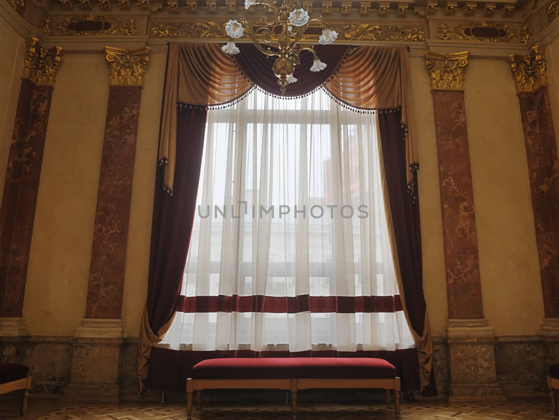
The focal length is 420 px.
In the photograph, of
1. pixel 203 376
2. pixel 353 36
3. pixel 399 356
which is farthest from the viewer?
pixel 353 36

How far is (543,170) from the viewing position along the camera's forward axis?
16.3ft

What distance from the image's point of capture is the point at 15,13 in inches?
189

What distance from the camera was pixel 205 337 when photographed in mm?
4508

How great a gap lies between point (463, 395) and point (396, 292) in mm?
1204

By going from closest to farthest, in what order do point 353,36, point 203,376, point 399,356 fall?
point 203,376, point 399,356, point 353,36

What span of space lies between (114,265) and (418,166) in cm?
356

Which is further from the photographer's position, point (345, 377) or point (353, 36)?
point (353, 36)

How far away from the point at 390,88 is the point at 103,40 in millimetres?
3538

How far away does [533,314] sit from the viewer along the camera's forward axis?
468 centimetres

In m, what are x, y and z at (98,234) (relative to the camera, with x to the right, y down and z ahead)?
(-2.01, 0.28, 4.72)

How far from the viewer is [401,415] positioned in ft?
12.9

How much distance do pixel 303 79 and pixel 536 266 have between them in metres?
3.42

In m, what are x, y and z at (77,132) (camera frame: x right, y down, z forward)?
(-2.39, -0.91, 5.03)

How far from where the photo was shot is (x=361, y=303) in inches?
182

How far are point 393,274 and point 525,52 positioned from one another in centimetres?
329

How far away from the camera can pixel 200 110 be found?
4.99 meters

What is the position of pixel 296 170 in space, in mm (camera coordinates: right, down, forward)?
(202, -465, 4936)

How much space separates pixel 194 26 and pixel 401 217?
3.45 meters

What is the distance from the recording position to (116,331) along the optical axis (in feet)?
14.6

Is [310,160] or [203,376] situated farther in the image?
[310,160]

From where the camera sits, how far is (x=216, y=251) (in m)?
4.75
